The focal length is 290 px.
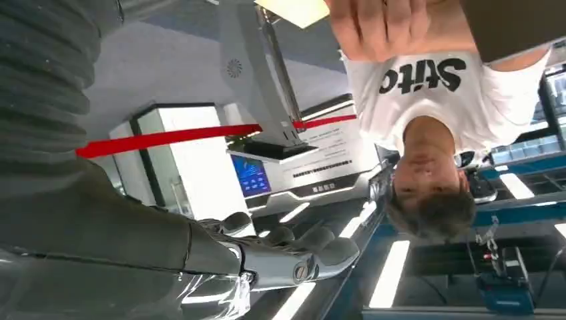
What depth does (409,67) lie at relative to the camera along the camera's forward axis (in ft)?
2.502

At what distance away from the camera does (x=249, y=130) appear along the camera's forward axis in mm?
1607

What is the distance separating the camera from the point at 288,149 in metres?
1.583
